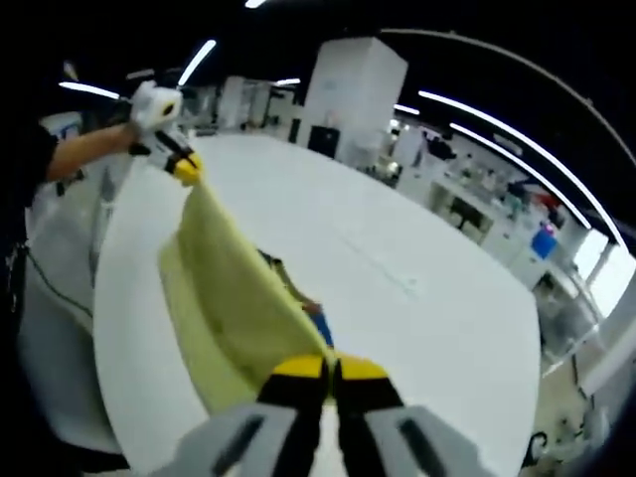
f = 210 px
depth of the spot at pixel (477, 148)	4.229 metres
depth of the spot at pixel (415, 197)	2.128 metres
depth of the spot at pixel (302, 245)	0.454 metres
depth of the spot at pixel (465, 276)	0.528 metres
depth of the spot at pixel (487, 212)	1.725 metres
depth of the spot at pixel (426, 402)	0.229 metres
